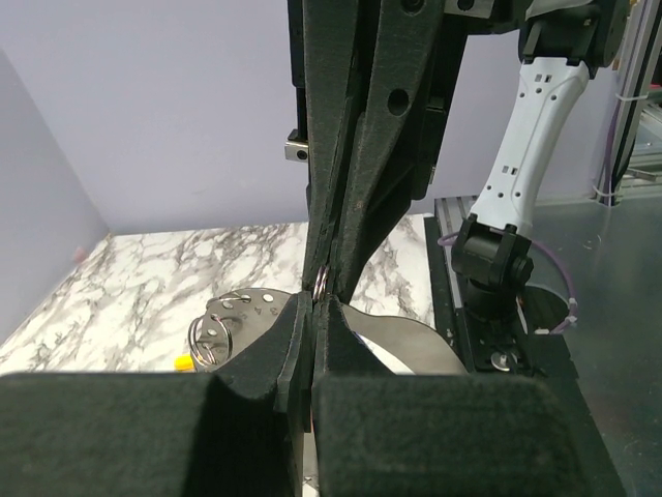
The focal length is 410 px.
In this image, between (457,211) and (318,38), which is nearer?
(318,38)

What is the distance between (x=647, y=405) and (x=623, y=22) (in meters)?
0.41

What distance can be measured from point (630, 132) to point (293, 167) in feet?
1.92

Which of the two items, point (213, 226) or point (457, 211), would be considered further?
point (213, 226)

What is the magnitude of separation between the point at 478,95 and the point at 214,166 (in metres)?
0.51

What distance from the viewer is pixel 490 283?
0.47 meters

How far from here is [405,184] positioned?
0.611ft

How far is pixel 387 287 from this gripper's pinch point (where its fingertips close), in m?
0.50

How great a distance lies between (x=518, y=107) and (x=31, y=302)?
0.86 metres

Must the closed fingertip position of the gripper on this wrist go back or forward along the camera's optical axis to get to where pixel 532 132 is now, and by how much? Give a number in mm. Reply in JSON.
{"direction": "forward", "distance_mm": 291}

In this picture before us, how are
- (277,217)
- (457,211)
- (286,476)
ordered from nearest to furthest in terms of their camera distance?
(286,476), (457,211), (277,217)

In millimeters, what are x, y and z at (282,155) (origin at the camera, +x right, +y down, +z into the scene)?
(-100, -189, 784)

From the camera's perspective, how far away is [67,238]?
0.83 m

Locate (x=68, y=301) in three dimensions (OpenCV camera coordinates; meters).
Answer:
(-0.490, 0.089, 0.741)

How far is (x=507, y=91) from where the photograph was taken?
0.68 m

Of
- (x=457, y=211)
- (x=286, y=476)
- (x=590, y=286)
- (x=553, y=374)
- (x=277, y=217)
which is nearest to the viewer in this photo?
(x=286, y=476)

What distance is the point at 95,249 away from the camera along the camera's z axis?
0.88 m

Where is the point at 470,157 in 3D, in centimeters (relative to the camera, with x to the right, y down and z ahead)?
(25.3, -17.8, 75.3)

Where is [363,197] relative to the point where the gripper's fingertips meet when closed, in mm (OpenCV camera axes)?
(18, -40, 5)

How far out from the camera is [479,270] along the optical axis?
1.559 ft

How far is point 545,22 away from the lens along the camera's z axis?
0.43 meters

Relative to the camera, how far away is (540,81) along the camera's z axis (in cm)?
43.6

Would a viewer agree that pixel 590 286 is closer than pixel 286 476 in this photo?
No

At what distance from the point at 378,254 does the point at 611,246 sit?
1.218 feet

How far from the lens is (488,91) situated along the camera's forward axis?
680 mm

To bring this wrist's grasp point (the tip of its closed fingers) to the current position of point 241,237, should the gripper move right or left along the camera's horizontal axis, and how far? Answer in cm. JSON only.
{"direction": "left", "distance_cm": 18.2}

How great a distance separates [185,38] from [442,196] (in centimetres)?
54.1
